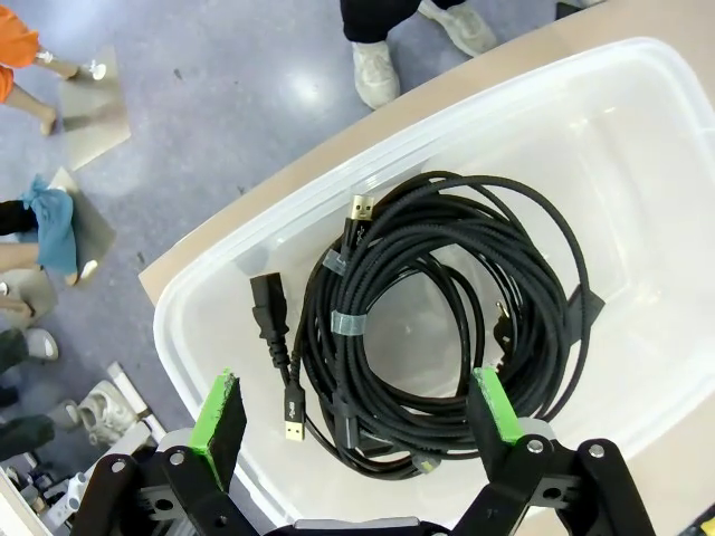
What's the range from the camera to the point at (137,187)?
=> about 1177 millimetres
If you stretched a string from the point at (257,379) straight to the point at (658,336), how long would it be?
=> about 287 millimetres
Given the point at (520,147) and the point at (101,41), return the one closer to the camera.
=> the point at (520,147)
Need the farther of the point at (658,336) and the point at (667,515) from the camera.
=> the point at (667,515)
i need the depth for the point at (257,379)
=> about 257 millimetres
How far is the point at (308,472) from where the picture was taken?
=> about 247 millimetres
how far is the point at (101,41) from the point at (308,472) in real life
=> about 1595 millimetres
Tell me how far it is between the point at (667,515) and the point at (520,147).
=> about 470 millimetres
